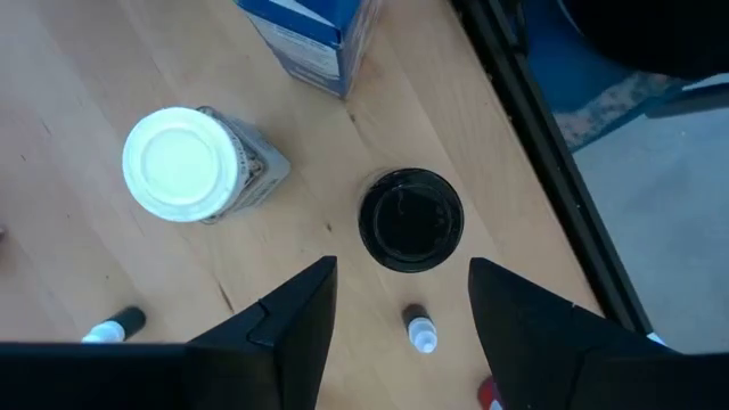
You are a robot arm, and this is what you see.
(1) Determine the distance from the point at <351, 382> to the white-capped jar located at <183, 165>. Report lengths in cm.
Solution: 19.9
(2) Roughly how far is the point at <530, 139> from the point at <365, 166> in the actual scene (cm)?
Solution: 11.7
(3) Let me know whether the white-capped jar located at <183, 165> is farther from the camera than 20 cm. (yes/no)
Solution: No.
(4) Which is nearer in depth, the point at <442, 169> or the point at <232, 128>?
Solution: point at <232, 128>
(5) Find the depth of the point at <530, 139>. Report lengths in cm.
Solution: 25.6
